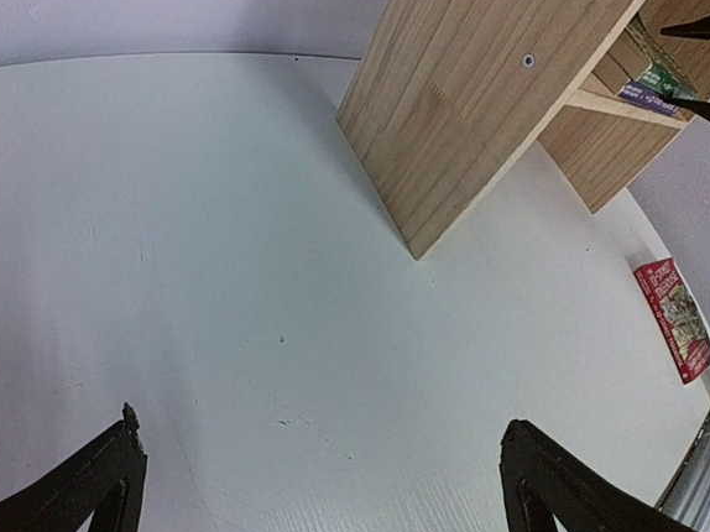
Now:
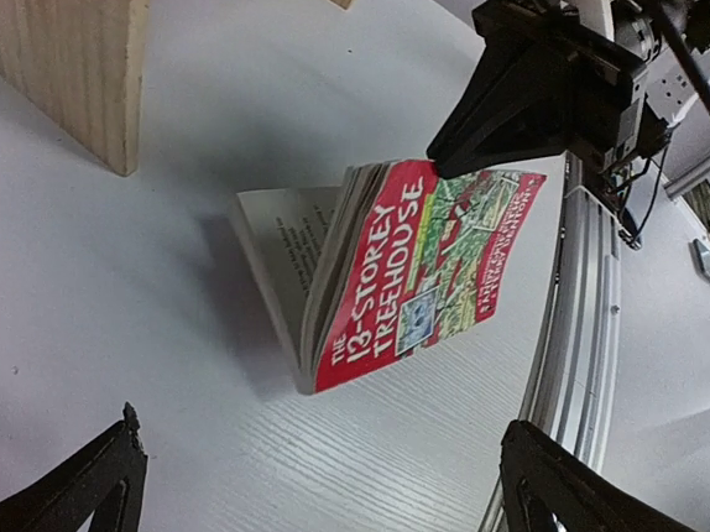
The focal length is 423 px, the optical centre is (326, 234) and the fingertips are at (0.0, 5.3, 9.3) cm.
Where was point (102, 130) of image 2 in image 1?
[423, 219]
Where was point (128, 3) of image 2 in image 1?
[511, 152]
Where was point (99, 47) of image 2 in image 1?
[467, 167]
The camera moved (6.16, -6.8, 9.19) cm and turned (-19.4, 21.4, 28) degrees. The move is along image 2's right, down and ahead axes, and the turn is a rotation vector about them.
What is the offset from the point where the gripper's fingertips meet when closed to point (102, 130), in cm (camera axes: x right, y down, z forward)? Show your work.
Same point in image 1: (423, 219)
Lens distortion: too large to triangulate
Depth by eye ≈ 25.3 cm
Right of the camera ≈ -15.2 cm
Down from the camera ≈ -7.0 cm
Offset = (right, down, depth) − fingertips = (-15.2, -7.0, 25.3) − (0.0, 5.3, 9.3) = (-15.2, -12.3, 16.0) cm
If I closed now, would that point be between the fingertips? no
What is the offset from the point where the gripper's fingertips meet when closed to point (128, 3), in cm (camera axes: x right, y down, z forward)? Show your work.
Same point in image 1: (511, 152)
Lens distortion: too large to triangulate
Depth by eye ≈ 16.5 cm
Right of the camera ≈ -9.4 cm
Down from the camera ≈ -11.0 cm
Offset = (right, down, depth) − fingertips = (-9.4, -11.0, 16.5) − (0.0, 5.3, 9.3) = (-9.4, -16.3, 7.2) cm
If I closed now, would that point be between the fingertips? no
